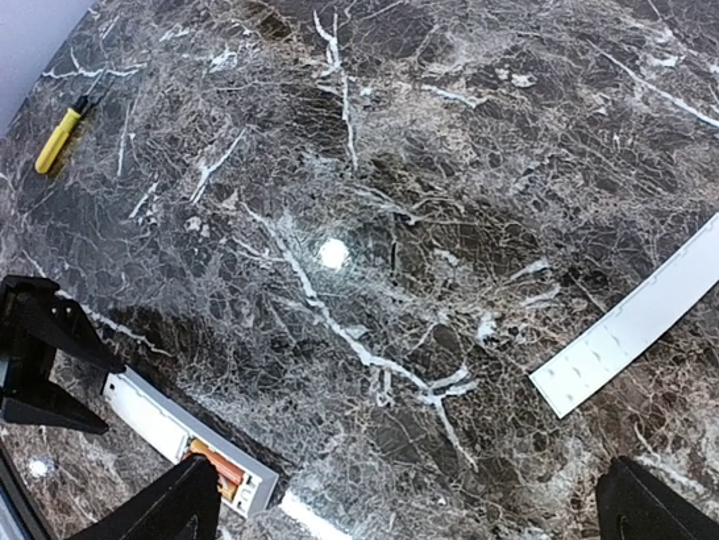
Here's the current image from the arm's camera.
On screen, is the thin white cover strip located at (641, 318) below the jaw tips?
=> No.
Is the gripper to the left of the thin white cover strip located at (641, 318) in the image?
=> Yes.
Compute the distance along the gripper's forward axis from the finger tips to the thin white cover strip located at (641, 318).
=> The thin white cover strip located at (641, 318): 4.9 inches.
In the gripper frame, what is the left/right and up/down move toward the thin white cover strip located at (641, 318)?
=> The in-plane displacement from the gripper axis to the thin white cover strip located at (641, 318) amounts to 5.0 inches right and 1.5 inches down.
